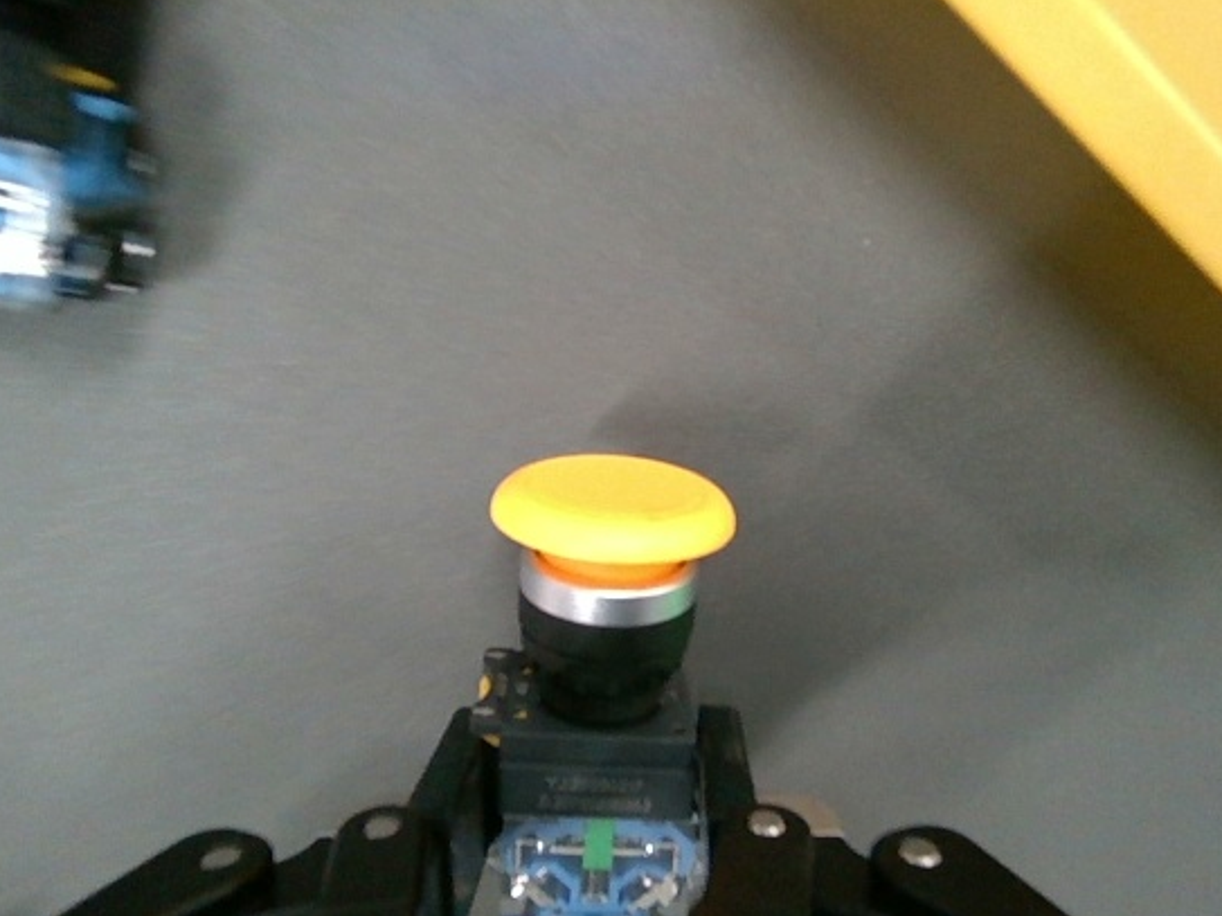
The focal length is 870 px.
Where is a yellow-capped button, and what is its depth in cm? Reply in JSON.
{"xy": [611, 521], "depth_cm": 13.3}
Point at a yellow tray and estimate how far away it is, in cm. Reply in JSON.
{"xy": [1184, 41], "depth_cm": 15.9}
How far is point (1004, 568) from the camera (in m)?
0.186
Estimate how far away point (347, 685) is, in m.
0.185
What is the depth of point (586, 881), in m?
0.144
